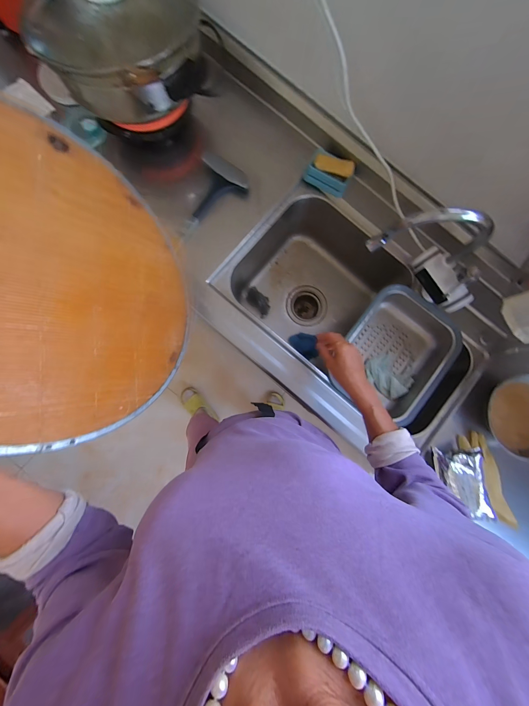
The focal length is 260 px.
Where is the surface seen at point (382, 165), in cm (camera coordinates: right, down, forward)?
(29.3, -46.6, 64.3)

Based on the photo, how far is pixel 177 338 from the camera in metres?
0.514

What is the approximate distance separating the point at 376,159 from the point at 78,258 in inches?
27.57

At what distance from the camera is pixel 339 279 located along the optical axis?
88.2 cm

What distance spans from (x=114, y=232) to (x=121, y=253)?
3.4 cm

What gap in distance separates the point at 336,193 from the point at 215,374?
97.8 centimetres

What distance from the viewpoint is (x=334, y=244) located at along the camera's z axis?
876mm

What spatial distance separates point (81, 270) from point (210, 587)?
1.374 feet

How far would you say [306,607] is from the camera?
15.8 cm

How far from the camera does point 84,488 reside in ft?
4.204

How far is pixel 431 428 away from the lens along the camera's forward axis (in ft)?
2.259

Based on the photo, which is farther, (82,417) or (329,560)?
(82,417)

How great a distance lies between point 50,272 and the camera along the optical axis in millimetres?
351

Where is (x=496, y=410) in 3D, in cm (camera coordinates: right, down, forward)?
(65.6, 16.3, 73.1)

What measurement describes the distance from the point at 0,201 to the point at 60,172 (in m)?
0.099

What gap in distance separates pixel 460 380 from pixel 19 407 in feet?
3.003

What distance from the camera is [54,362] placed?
34.2 centimetres

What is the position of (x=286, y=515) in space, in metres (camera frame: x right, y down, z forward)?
(0.019, 0.141, 0.225)

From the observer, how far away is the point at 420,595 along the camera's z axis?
168 mm

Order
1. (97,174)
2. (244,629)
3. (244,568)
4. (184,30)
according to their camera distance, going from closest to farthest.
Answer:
(244,629) < (244,568) < (97,174) < (184,30)

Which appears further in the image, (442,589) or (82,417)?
(82,417)

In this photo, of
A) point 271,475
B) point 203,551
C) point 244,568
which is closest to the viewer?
point 244,568

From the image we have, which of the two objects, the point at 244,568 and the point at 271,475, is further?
the point at 271,475
